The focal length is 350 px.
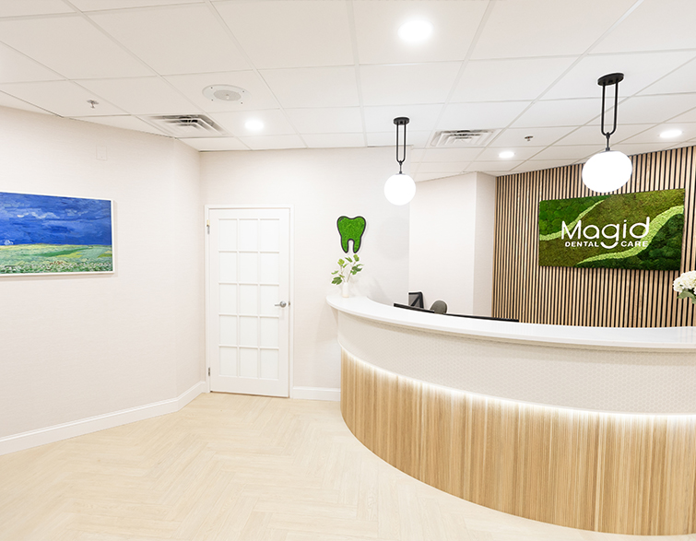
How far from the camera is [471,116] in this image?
298 cm

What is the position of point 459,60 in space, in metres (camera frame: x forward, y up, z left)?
(2.11, 1.27, -0.67)

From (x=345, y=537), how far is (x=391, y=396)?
98 centimetres

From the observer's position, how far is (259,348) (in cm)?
414

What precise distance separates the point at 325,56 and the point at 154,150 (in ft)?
7.68

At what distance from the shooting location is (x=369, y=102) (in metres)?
2.71

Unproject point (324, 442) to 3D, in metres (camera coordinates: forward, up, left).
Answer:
(3.13, -1.54, 0.21)

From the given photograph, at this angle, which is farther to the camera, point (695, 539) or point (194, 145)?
point (194, 145)

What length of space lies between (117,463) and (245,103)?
119 inches

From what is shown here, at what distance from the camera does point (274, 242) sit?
4.05 meters

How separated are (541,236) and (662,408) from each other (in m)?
3.34

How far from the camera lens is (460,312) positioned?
212 inches

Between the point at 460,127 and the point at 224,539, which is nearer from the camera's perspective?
the point at 224,539

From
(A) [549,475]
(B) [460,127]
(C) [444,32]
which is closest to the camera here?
(C) [444,32]

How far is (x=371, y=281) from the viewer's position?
3922 mm

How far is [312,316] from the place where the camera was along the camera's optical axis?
13.2 ft

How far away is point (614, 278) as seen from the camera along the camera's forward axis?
4.40m

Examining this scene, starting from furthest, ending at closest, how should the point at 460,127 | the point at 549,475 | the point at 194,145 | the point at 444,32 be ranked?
the point at 194,145, the point at 460,127, the point at 549,475, the point at 444,32

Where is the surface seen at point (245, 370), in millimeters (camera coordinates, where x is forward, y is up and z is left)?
(4184, -1199, 1221)

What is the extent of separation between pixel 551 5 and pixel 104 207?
370 centimetres

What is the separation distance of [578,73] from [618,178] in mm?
731

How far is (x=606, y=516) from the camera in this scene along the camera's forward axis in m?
2.14
